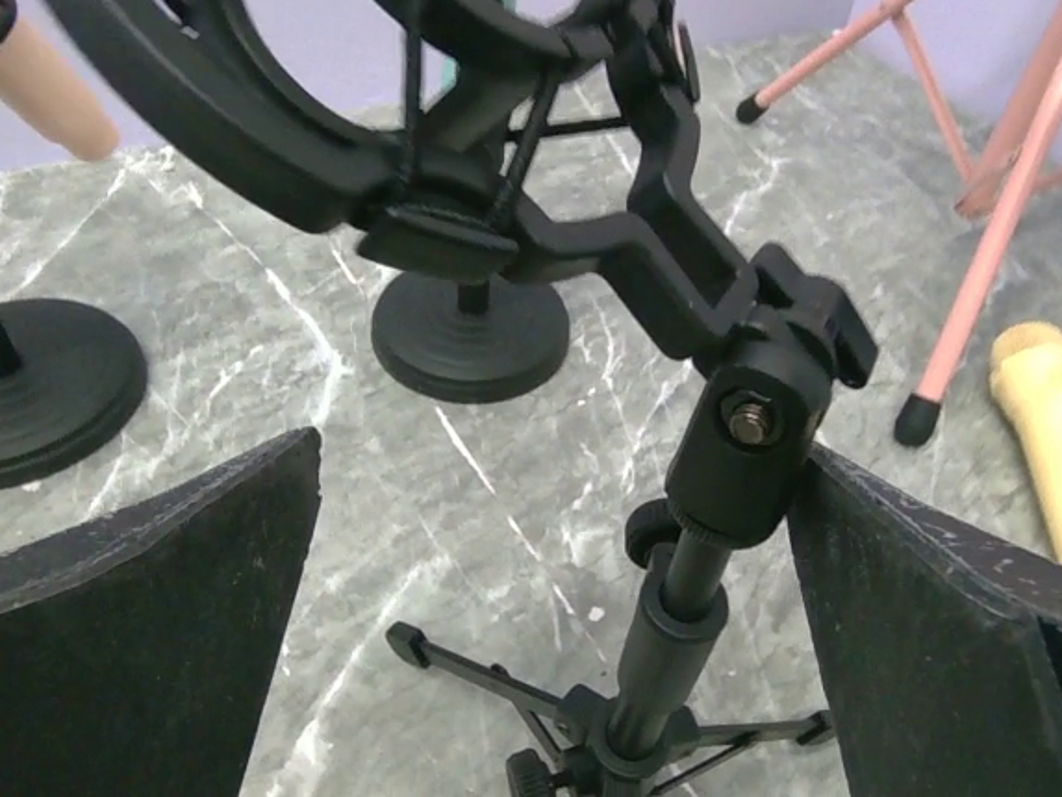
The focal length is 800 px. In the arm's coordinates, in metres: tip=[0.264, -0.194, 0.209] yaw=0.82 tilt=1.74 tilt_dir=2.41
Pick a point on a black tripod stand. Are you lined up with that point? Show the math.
Black tripod stand: at (4, 395)
Where the gripper would land if lowered straight down: (551, 452)
Gap right in the image ≈ -0.243 m
Gap up in the image ≈ 0.159 m
Image right, in the arm's axes = (cos(yaw), sin(yaw)) = (cos(0.82), sin(0.82)) = (0.682, 0.731)
Image up, in the arm's axes = (-sin(yaw), cos(yaw)) = (-0.731, 0.682)
Move = gap right * image right + gap up * image up = -0.243 * (0.682, 0.731) + 0.159 * (-0.731, 0.682) = (-0.282, -0.069) m
New position = tip + move = (0.264, -0.194) + (-0.282, -0.069) = (-0.018, -0.263) m
Length of the move = sqrt((-0.282)^2 + (-0.069)^2) = 0.290 m
Lined up (within 0.02 m)? 0.290 >= 0.02, so no
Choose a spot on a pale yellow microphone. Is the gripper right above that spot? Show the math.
Pale yellow microphone: at (26, 75)
Where the gripper would land if lowered straight down: (551, 452)
Gap right in the image ≈ -0.227 m
Gap up in the image ≈ 0.227 m
Image right, in the arm's axes = (cos(yaw), sin(yaw)) = (cos(0.82), sin(0.82)) = (0.682, 0.731)
Image up, in the arm's axes = (-sin(yaw), cos(yaw)) = (-0.731, 0.682)
Move = gap right * image right + gap up * image up = -0.227 * (0.682, 0.731) + 0.227 * (-0.731, 0.682) = (-0.321, -0.011) m
New position = tip + move = (0.264, -0.194) + (-0.321, -0.011) = (-0.057, -0.205) m
Length of the move = sqrt((-0.321)^2 + (-0.011)^2) = 0.321 m
Lined up (within 0.02 m)? 0.321 >= 0.02, so no
